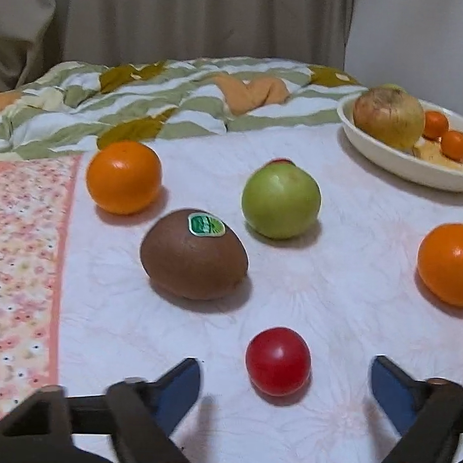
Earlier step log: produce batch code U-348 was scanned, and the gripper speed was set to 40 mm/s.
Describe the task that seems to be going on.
A gripper seems to be about to pick up one of the fruits or vegetables laid out on the cloth.

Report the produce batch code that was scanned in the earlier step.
The scanned produce batch code was U-348.

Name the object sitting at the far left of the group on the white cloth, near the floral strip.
It is an orange, round citrus fruit.

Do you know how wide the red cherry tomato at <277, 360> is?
3.0 cm

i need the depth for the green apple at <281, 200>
23.6 cm

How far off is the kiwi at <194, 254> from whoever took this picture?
19.5 cm

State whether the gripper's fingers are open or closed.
Open

